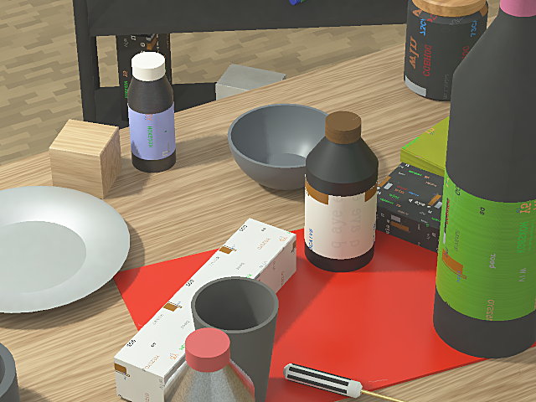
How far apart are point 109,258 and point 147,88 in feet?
0.567

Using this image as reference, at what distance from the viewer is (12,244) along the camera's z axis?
1312mm

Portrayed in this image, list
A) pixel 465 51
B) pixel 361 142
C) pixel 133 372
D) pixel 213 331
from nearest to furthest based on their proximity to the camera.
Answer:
1. pixel 213 331
2. pixel 133 372
3. pixel 361 142
4. pixel 465 51

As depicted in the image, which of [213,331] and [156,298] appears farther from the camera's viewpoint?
[156,298]

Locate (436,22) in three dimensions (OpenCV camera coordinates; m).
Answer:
(0.164, -0.174, 1.453)

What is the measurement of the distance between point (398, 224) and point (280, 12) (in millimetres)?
1116

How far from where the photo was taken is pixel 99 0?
7.923 ft

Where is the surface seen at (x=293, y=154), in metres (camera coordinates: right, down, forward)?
(0.024, -0.044, 1.426)

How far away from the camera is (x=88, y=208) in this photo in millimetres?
1341

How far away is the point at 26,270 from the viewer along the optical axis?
1.283 meters

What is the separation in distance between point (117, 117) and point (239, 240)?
1.302 meters

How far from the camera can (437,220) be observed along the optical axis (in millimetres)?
1300

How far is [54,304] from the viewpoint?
1230mm

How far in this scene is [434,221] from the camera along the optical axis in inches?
51.12

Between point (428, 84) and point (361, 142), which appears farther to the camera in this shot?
point (428, 84)

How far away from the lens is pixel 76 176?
4.490 ft

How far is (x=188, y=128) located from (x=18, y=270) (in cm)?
26.8
